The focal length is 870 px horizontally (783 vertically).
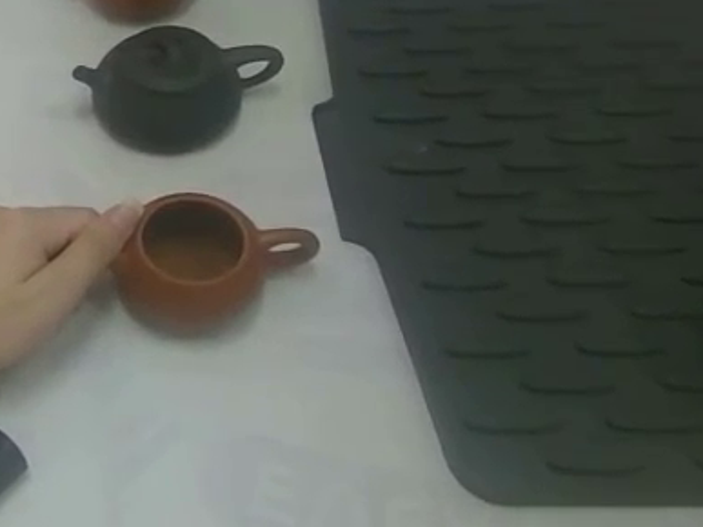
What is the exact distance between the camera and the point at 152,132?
52.4 centimetres

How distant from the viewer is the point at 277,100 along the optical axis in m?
0.566

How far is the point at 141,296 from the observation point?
457 millimetres

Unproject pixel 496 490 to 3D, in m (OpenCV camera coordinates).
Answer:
(0.059, 0.113, 0.477)

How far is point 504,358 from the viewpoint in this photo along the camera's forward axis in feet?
1.692

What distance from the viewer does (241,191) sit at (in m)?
0.530

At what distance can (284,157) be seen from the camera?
548 mm

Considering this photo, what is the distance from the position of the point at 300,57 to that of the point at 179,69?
11.3 centimetres

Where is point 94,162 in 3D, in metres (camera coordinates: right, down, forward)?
(-0.149, -0.064, 0.518)

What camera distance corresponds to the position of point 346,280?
0.513 m

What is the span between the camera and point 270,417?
1.522 ft

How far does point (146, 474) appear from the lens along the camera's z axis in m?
0.435

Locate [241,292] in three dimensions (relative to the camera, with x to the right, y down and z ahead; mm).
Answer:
(-54, 18, 468)
